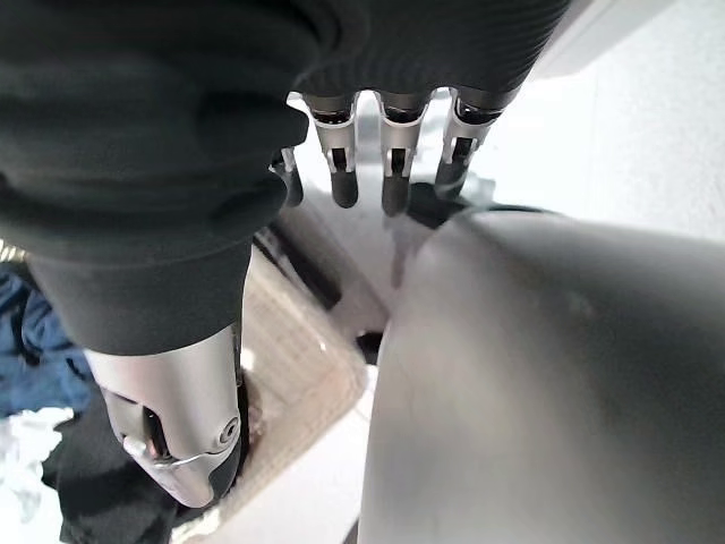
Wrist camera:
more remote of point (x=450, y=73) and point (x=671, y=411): point (x=671, y=411)
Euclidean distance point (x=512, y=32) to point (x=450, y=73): 0.016 meters
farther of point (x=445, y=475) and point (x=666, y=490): point (x=445, y=475)
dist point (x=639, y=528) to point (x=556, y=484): 0.023 meters
